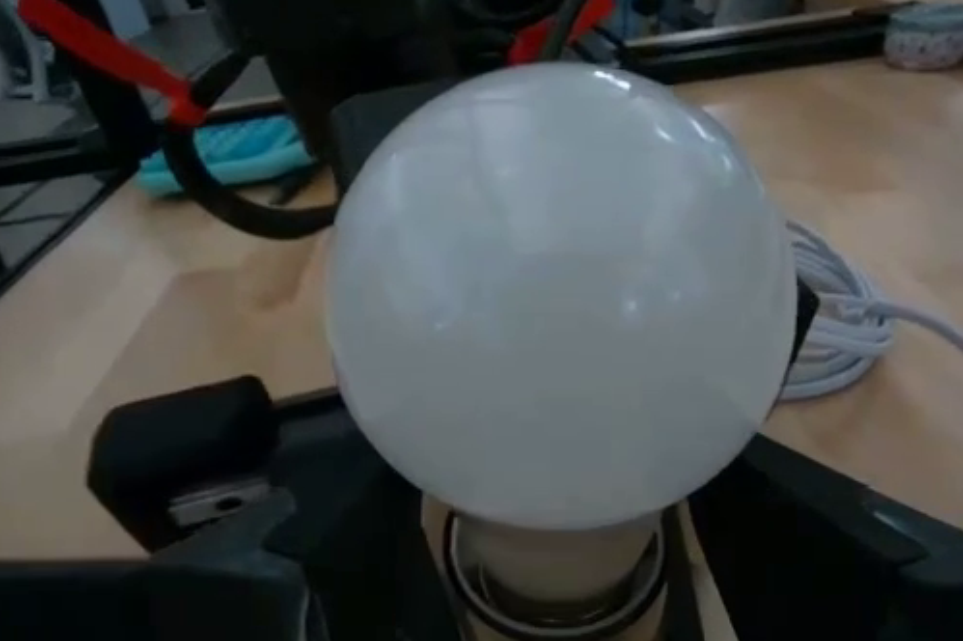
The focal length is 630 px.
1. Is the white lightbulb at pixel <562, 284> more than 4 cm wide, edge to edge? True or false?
true
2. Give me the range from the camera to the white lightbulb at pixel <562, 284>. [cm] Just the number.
6.2
